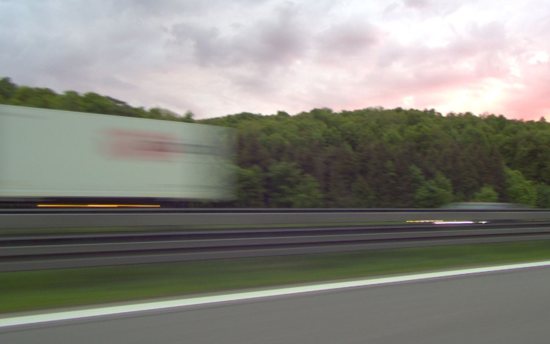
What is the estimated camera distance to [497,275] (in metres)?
8.36

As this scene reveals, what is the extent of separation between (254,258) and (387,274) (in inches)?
104

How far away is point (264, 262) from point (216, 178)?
7.58 metres

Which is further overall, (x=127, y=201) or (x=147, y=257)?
(x=127, y=201)

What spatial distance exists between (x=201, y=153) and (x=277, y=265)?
8.08 m

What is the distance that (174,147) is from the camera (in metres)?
15.5

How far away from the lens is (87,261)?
240 inches

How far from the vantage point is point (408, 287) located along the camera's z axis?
7.11m

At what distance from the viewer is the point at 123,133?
48.1ft

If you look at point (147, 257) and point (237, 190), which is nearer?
point (147, 257)

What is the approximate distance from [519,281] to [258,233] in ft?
17.0

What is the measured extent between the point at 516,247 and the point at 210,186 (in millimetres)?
10086

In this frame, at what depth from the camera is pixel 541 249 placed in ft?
40.5

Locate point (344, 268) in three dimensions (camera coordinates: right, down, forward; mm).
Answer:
(1311, 1745, 8172)

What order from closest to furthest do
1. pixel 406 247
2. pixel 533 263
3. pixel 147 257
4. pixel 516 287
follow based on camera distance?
pixel 147 257 → pixel 516 287 → pixel 406 247 → pixel 533 263

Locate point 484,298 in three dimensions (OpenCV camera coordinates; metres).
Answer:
(3.16, 1.83, 6.47)

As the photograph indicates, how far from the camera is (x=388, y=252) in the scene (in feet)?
32.1

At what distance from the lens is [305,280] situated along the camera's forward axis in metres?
7.37

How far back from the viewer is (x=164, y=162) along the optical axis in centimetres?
1529

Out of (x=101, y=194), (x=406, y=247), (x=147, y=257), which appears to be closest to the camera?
(x=147, y=257)

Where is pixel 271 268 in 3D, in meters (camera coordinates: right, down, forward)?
(-0.07, 1.75, 8.22)

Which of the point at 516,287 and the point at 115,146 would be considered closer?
the point at 516,287

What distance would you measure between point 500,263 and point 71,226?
8925 mm
